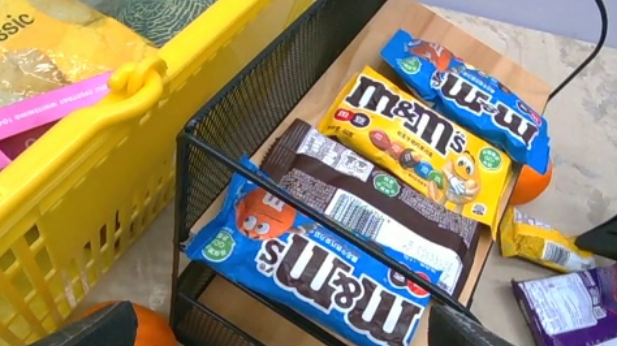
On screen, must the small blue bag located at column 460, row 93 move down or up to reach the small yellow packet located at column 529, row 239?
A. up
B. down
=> B.
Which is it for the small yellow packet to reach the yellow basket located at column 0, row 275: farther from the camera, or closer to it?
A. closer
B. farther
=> A.
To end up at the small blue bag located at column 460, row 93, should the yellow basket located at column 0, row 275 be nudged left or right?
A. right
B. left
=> A.
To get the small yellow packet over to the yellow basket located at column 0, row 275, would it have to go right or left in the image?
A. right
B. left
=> B.
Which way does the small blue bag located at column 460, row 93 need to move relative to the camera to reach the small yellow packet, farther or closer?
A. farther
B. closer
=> A.
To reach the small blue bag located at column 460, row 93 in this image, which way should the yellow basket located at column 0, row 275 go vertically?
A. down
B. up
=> B.
